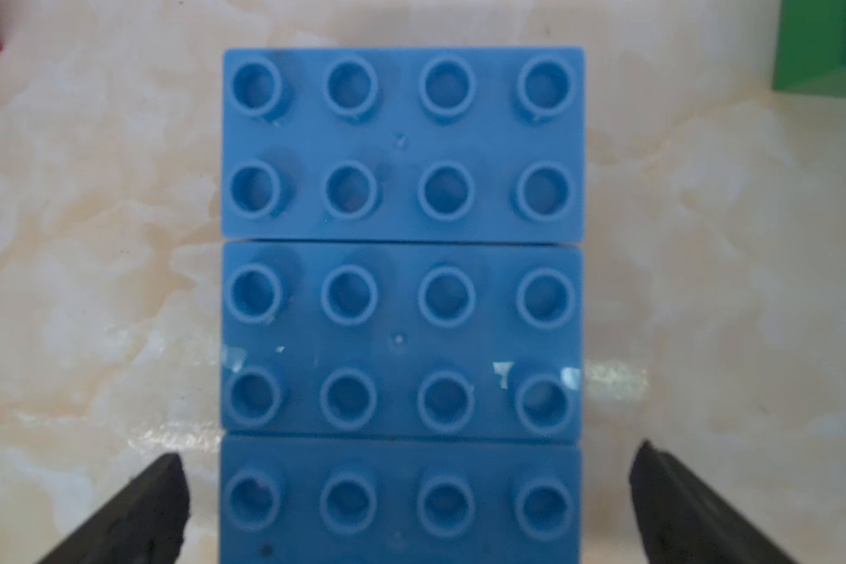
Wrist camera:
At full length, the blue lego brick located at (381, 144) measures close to 6.1 cm.
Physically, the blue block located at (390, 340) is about 6.1 cm in length.
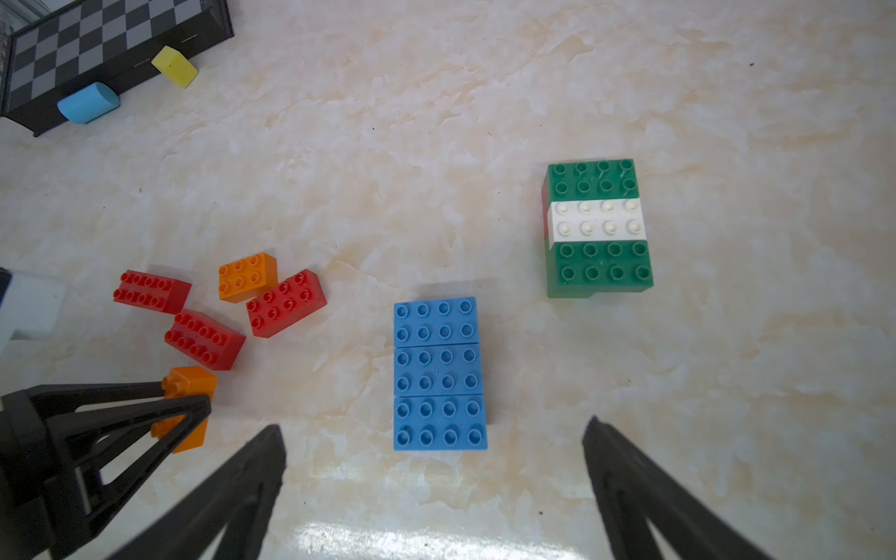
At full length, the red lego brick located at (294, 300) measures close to 7.0 cm.
